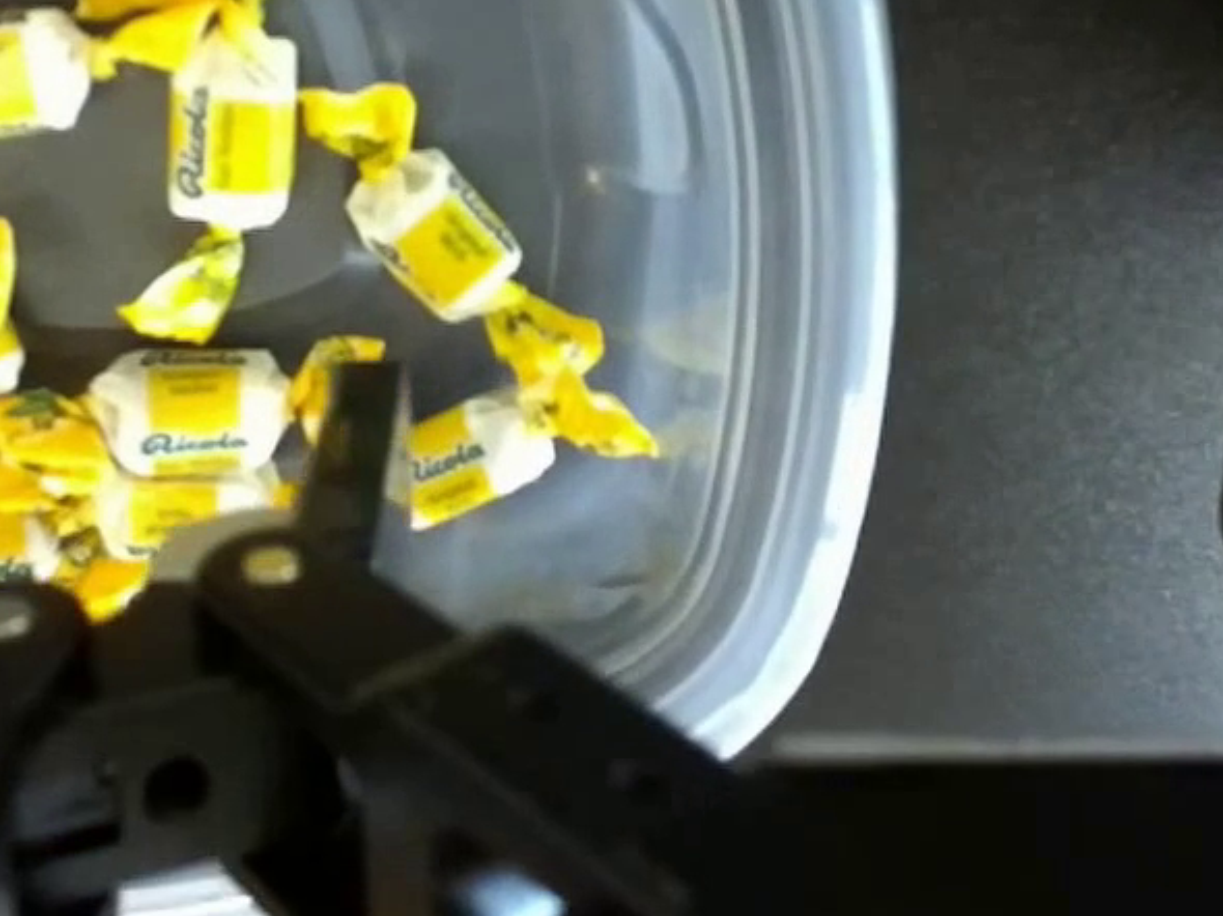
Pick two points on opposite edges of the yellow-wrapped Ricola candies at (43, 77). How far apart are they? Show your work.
True span: about 1.5 cm
Edges: (33, 8), (52, 129)
Span in the image = sqrt((52 - 33)^2 + (129 - 8)^2) = 122 px
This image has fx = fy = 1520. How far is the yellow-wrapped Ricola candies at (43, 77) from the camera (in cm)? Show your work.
Depth = focal length * true span / span in the image = 1520 * 1.5 / 122 = 18.7 cm
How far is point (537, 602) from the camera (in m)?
0.225
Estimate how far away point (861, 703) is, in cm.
27.0
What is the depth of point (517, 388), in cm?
21.6
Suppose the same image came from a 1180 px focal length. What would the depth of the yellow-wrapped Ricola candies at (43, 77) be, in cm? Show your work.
Depth = focal length * true span / span in the image = 1180 * 1.5 / 122 = 14.5 cm
